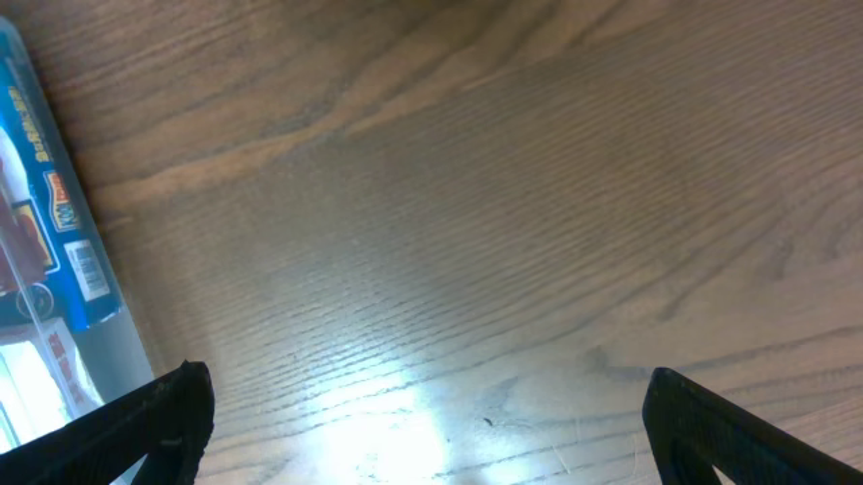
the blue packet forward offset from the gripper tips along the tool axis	132 mm
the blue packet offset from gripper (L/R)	196 mm to the left
